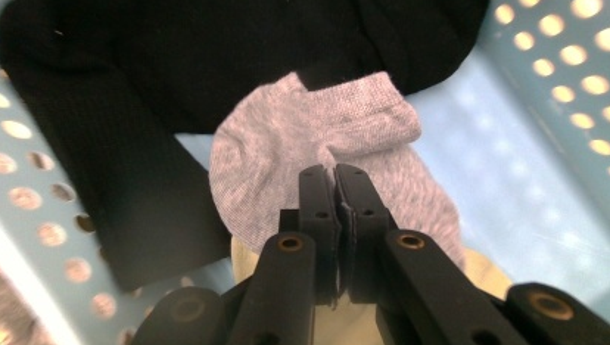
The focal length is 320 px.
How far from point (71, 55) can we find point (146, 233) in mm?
87

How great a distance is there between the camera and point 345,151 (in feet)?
0.443

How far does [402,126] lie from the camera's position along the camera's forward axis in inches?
5.21

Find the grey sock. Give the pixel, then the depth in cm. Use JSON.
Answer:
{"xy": [285, 151], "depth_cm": 13.7}

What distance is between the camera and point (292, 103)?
0.142m

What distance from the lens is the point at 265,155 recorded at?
0.137m

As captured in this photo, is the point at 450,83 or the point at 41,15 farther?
the point at 450,83

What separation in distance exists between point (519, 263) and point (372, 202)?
0.442ft

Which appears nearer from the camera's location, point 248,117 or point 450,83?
point 248,117

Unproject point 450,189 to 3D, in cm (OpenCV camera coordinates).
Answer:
(7.6, 0.9, 16.8)

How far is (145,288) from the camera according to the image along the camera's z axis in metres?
0.126

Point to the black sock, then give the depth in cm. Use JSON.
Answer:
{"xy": [139, 106], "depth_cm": 15.5}

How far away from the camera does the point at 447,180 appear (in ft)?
0.550

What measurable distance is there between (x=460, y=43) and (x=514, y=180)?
0.076 metres

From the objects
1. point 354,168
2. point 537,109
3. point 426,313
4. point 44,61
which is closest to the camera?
point 426,313

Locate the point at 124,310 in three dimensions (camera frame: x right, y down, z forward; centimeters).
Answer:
(-6.4, 4.9, 11.2)

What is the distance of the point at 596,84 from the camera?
13.0cm

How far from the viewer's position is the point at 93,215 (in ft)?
0.406

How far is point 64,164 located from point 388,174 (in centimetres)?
13.6
